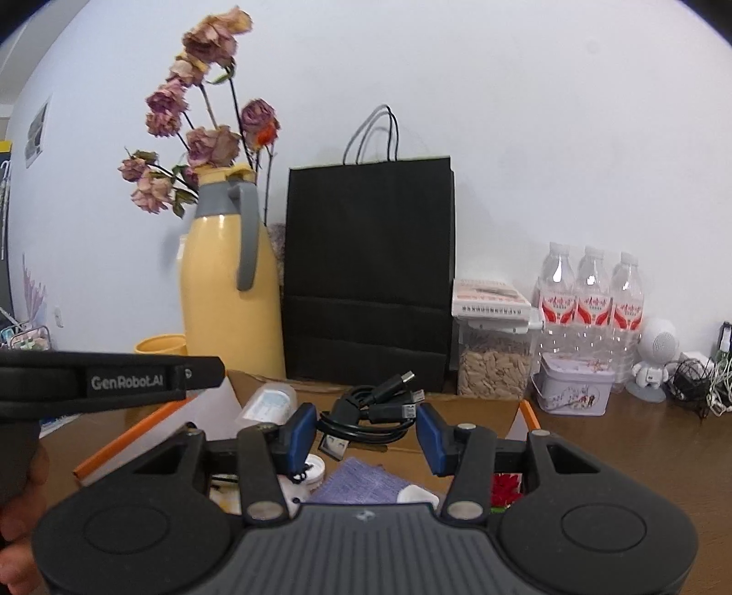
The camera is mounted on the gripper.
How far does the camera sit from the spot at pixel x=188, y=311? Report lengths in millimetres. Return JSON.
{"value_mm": 400}
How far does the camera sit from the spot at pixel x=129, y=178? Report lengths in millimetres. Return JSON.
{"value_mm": 494}
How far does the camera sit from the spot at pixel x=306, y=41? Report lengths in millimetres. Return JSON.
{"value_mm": 491}
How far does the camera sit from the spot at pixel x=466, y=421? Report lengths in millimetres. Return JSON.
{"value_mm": 317}
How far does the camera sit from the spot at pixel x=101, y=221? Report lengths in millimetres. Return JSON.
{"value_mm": 806}
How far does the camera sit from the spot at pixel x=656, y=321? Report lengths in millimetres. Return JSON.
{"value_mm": 399}
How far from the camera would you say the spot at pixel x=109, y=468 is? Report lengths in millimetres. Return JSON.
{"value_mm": 193}
